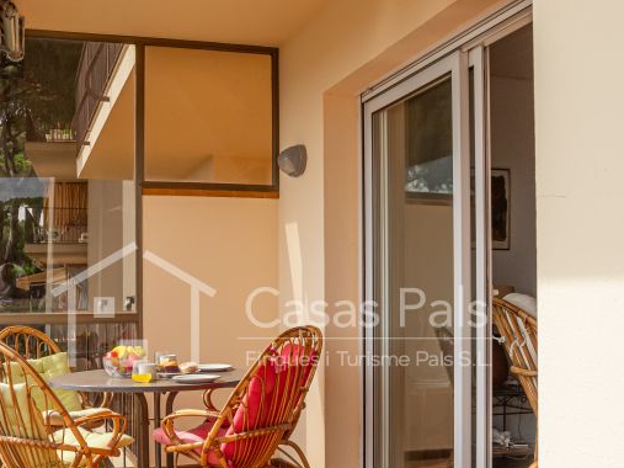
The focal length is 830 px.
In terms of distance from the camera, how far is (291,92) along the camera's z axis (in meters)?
5.58

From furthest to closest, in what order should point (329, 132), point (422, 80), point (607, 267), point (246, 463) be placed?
point (329, 132)
point (422, 80)
point (246, 463)
point (607, 267)

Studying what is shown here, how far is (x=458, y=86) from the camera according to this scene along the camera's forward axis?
385 centimetres

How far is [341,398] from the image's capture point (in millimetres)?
4884

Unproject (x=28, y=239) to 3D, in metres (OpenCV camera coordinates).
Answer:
(-1.79, 0.04, 5.18)

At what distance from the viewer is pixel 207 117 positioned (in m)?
5.68

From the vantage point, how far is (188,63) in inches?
224

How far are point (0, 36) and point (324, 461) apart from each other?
3.12 m

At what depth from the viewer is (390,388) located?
15.1 feet

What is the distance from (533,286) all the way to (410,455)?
115cm

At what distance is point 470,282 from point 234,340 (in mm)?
2276

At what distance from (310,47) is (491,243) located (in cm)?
216

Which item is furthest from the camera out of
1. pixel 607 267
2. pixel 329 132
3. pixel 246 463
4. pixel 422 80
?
pixel 329 132

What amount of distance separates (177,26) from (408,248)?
217 cm

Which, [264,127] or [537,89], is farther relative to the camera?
[264,127]

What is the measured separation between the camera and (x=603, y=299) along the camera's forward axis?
1405mm

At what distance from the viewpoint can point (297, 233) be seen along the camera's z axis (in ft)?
17.6

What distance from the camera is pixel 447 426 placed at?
3918 millimetres

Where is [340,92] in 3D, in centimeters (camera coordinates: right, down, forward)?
(16, -82, 499)

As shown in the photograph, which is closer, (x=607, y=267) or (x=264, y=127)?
(x=607, y=267)

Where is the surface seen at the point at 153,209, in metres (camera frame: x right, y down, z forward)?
(-1.05, -0.16, 5.48)

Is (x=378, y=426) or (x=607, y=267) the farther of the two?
(x=378, y=426)

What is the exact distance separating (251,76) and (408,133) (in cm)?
173
